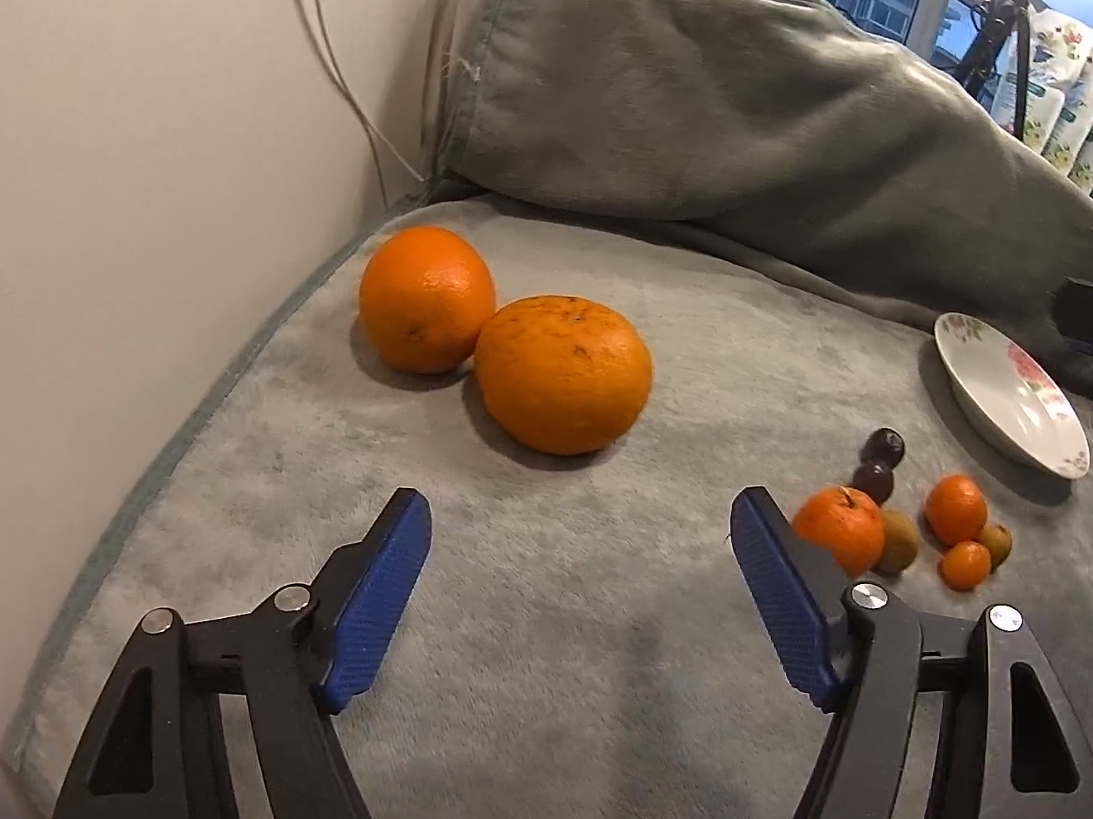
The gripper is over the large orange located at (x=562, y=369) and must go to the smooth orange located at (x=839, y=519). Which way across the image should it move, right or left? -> Right
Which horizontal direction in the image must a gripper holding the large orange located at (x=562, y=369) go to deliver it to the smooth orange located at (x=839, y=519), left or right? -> Right
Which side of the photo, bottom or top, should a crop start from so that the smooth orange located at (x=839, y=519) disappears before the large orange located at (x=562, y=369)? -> Bottom
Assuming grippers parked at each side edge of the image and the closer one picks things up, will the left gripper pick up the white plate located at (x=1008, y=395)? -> No
